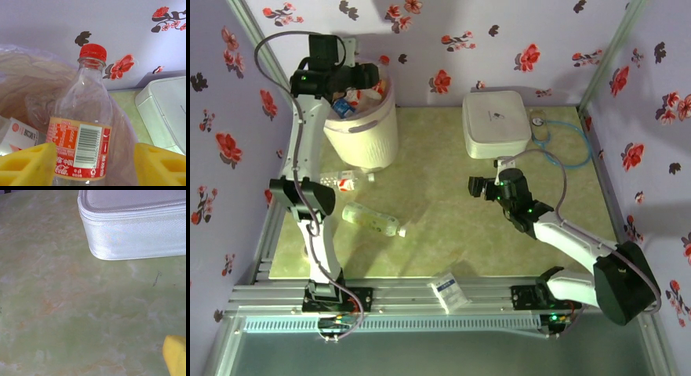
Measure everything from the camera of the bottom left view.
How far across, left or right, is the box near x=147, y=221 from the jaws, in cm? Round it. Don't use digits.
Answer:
nine centimetres right
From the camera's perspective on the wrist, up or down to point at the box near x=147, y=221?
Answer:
up
